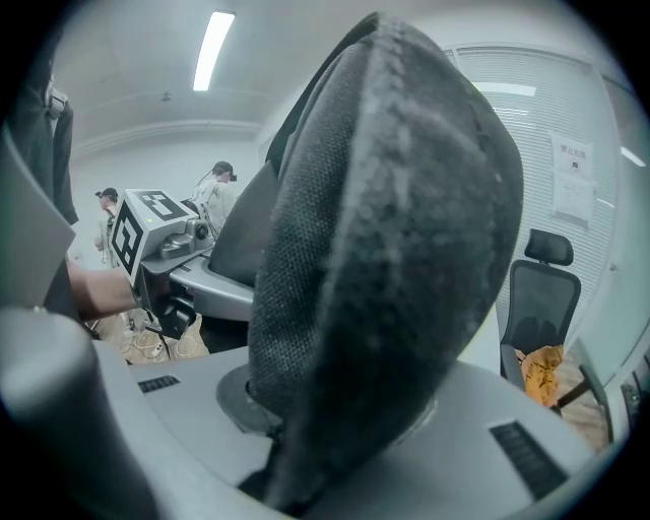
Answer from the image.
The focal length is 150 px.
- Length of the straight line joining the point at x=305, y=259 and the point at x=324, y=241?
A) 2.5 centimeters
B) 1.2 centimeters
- B
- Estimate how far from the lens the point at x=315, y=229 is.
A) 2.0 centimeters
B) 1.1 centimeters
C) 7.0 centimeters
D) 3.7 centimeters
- C
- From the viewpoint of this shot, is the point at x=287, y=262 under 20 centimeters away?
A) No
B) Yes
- B
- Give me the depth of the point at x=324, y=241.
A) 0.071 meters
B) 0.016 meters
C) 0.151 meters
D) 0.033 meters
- A
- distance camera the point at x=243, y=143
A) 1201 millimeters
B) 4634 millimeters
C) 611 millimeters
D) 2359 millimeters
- D
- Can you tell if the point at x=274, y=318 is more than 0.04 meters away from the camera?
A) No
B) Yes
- B
